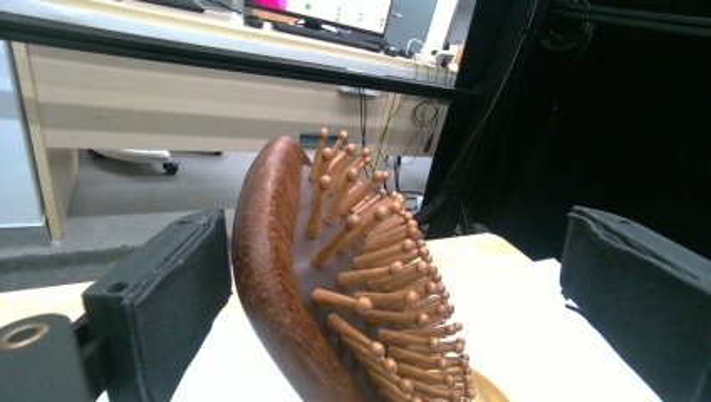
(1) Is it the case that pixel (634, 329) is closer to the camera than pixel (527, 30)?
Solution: yep
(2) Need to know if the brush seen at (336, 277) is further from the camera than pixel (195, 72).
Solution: nope
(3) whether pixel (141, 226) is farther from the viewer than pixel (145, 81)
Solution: yep
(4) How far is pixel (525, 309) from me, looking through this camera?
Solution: Depth: 40.6 centimeters.
